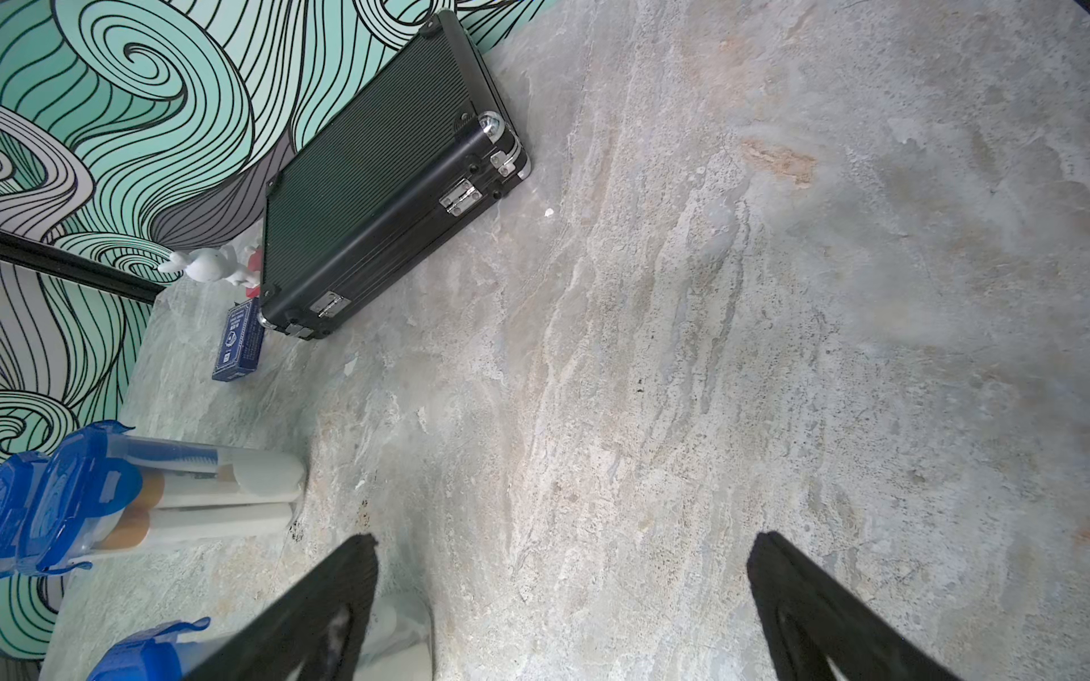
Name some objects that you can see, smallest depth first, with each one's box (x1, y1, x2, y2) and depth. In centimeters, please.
1. black briefcase: [260, 10, 531, 339], 33.0 cm
2. white figurine: [157, 243, 260, 287], 44.5 cm
3. small blue box: [212, 298, 265, 381], 46.3 cm

